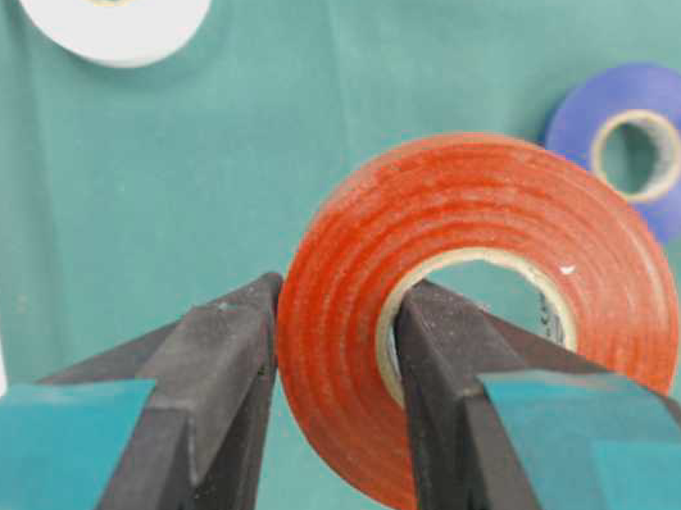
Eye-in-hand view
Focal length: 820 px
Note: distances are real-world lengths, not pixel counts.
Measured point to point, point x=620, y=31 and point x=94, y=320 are 26 centimetres apart.
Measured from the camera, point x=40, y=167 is 35 centimetres away.
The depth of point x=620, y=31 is 36 centimetres.
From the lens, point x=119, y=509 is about 7 centimetres away.
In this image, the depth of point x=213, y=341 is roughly 11 centimetres.
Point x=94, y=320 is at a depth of 35 centimetres.
